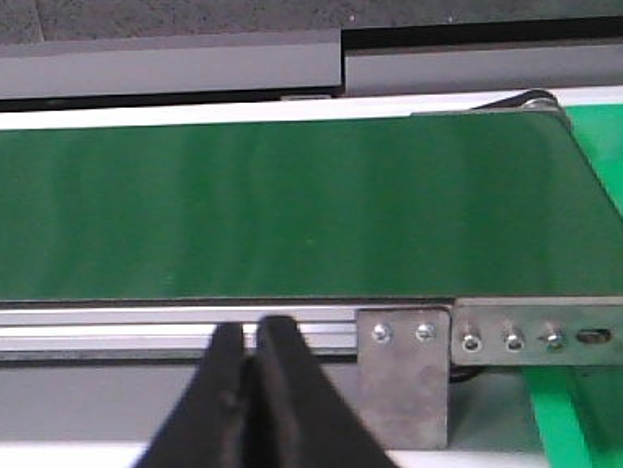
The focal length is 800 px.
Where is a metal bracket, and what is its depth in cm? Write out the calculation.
Pixel: (403, 343)
Edges: (359, 377), (447, 377)
Span in the image = 447 - 359 = 88 px
Actual span ≈ 3.1 cm
Depth = focal length · actual span / span in the image = 800 · 3.1 / 88 = 28.2 cm
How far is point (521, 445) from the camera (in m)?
0.303
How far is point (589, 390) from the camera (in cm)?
32.0
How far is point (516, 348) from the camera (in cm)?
27.6
